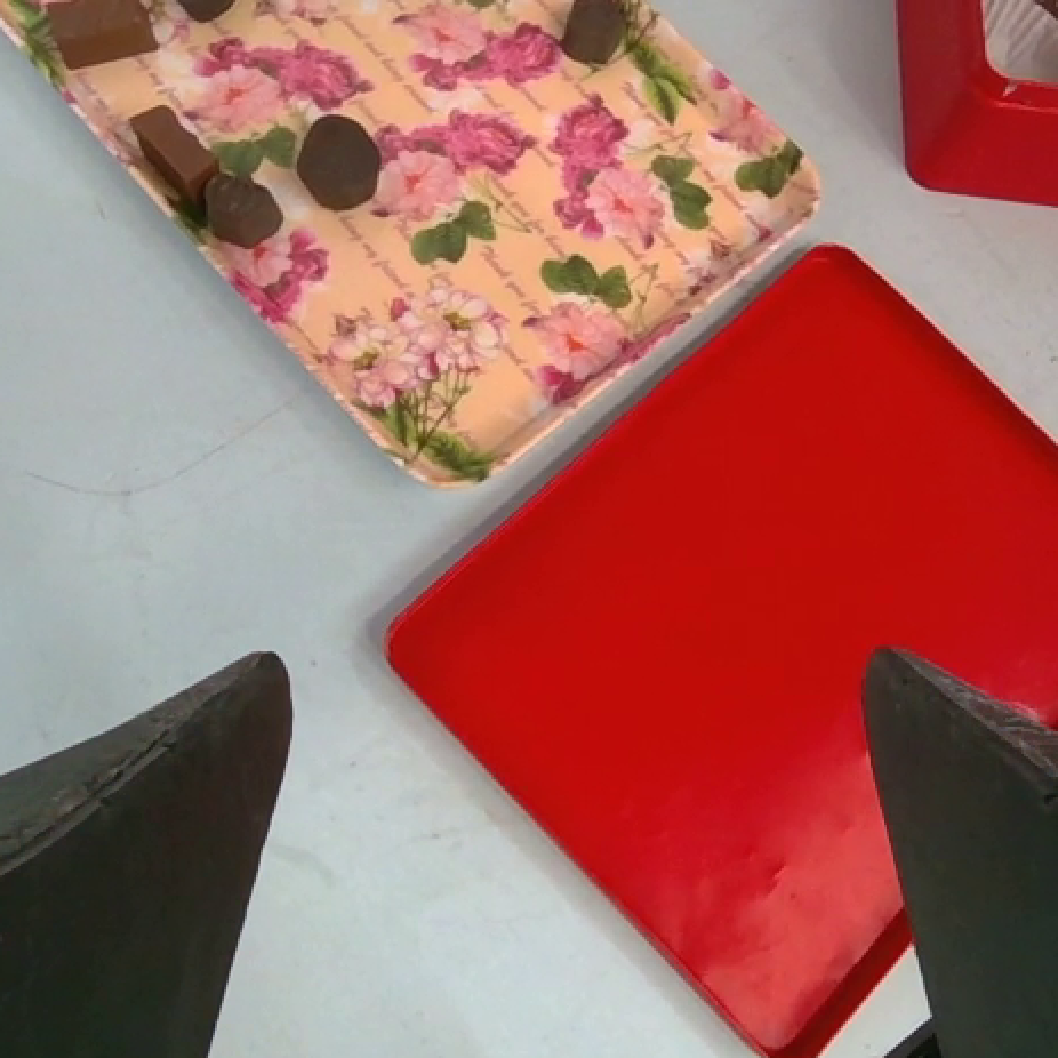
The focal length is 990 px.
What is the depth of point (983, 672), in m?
0.369
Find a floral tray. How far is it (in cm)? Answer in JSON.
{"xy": [592, 188], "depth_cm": 40.1}
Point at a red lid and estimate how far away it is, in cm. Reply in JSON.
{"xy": [821, 508], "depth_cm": 37.8}
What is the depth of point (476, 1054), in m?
0.313
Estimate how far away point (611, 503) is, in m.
0.367
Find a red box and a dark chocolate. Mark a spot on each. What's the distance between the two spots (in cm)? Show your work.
Red box: at (1008, 138), depth: about 39.0 cm
Dark chocolate: at (337, 149), depth: about 36.8 cm
Gap across the image: about 26.3 cm
Depth gap = 39.0 - 36.8 = 2.2 cm
Distance = sqrt(gap across the image^2 + depth gap^2) = sqrt(26.3^2 + 2.2^2) = 26.4 cm
